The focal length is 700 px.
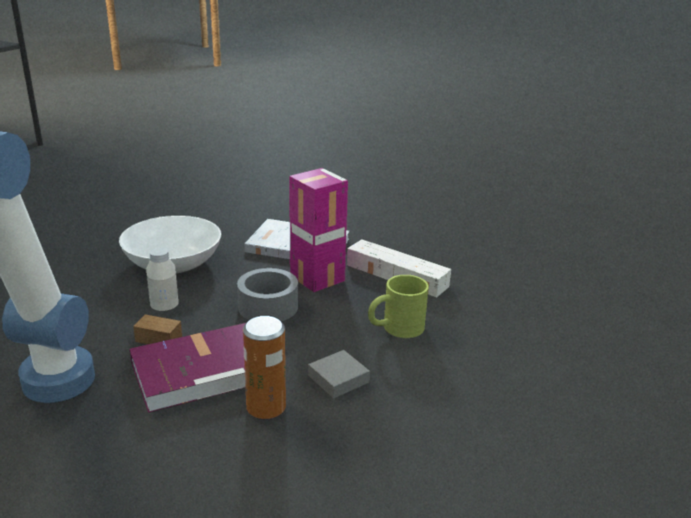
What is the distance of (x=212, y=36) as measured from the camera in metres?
2.717

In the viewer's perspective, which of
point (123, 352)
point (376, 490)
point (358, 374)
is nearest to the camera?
point (376, 490)

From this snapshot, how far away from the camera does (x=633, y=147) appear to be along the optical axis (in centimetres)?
200.5

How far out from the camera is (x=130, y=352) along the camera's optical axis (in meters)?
1.006

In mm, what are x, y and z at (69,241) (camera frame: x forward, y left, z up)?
(1372, 544, 35)

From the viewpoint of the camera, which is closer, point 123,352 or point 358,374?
point 358,374

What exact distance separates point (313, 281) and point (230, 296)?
0.477 feet

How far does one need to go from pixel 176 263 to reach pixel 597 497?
759 mm

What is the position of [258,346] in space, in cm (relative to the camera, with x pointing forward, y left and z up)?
(86.7, 10.8, -10.9)

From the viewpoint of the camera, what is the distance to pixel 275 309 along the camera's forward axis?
1.123 meters

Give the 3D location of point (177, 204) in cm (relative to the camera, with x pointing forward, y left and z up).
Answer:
(154.9, 37.4, 12.2)

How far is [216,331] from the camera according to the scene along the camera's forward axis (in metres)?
1.059

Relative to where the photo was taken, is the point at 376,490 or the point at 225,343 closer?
the point at 376,490

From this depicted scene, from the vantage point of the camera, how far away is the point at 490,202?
5.282 ft

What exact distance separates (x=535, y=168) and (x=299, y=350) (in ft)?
3.329

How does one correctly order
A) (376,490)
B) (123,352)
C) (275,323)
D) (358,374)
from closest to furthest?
1. (376,490)
2. (275,323)
3. (358,374)
4. (123,352)

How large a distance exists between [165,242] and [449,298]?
1.823 ft

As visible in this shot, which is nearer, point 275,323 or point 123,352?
point 275,323

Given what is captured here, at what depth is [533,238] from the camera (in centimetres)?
144.5

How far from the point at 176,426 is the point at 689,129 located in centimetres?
192.6

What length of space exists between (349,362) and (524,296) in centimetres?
39.3

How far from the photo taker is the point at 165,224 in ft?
4.444

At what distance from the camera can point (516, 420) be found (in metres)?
0.939
